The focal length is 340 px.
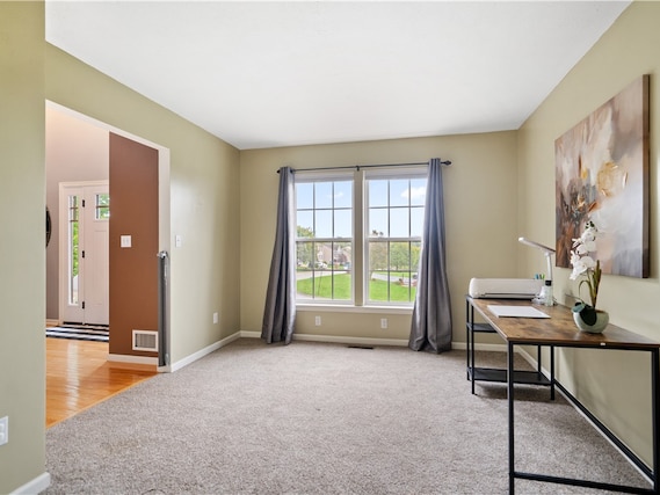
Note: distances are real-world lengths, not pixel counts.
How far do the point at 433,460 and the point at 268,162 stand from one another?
364 cm

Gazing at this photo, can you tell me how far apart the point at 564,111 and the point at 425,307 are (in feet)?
7.22

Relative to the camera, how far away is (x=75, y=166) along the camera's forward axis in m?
5.06

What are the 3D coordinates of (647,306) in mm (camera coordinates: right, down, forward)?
(1547, 288, 1565)

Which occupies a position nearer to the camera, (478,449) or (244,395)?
(478,449)

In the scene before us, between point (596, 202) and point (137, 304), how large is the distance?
3953 mm

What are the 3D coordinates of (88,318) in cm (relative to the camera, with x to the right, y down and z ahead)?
(-349, 103, 502)

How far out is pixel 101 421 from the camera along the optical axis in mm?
2278

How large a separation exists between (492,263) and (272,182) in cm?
281

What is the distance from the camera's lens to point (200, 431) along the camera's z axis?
83.1 inches

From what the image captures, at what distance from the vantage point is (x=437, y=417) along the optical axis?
2.21 m

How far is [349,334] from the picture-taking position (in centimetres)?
404

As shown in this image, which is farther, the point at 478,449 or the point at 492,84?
the point at 492,84

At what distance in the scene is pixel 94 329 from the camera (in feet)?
15.8

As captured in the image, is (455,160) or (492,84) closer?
(492,84)

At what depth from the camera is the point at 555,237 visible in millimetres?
2633

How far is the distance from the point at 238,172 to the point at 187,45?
7.46ft

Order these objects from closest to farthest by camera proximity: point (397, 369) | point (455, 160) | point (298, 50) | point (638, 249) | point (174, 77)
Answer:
point (638, 249) → point (298, 50) → point (174, 77) → point (397, 369) → point (455, 160)

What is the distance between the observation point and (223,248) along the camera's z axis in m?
4.05

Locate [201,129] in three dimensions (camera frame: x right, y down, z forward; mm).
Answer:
(-1367, -1263, 3643)

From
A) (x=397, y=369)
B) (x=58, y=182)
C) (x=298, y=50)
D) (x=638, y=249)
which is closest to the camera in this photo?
(x=638, y=249)

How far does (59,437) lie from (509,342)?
2.61 metres

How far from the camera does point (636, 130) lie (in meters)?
1.63
